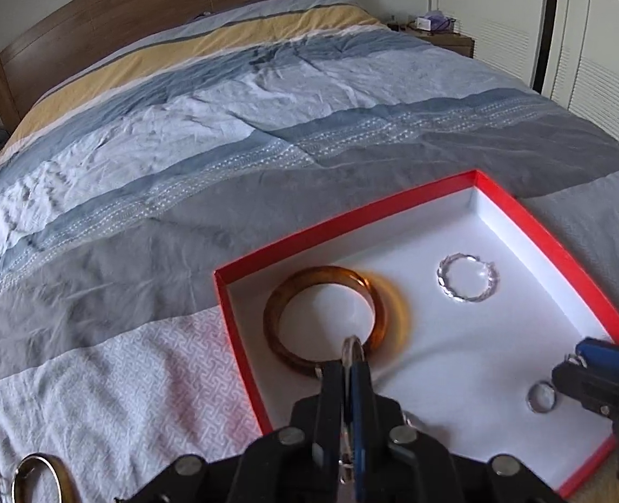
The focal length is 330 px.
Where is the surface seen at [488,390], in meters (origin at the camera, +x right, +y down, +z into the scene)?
(0.102, 0.079, 0.158)

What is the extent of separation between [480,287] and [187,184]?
31.3cm

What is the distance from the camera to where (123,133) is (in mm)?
546

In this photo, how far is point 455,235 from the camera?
235mm

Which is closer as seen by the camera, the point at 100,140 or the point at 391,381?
the point at 391,381

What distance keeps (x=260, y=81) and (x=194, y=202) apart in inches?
15.18

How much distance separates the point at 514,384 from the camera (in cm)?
15.7

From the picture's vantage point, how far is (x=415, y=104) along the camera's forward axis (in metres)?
0.44

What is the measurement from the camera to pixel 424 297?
0.675 ft

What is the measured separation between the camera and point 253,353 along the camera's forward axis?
0.19m

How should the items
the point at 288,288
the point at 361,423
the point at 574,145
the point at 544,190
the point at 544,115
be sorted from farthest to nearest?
the point at 544,115
the point at 574,145
the point at 544,190
the point at 288,288
the point at 361,423

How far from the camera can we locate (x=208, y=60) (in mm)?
835

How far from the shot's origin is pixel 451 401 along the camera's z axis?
0.16 metres

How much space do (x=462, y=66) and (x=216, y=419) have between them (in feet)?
2.41

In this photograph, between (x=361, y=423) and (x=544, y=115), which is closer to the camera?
(x=361, y=423)

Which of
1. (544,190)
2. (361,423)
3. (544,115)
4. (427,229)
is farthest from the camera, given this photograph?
(544,115)

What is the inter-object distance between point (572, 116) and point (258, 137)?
0.51 meters

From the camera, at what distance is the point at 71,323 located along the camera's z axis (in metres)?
0.23

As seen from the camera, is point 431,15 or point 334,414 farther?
point 431,15

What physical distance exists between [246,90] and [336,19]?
0.72 meters

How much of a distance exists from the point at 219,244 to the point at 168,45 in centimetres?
108.8

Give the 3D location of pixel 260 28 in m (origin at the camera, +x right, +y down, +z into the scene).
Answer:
(-0.194, -0.792, 0.976)

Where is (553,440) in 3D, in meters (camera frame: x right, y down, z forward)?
(0.138, 0.106, 0.128)
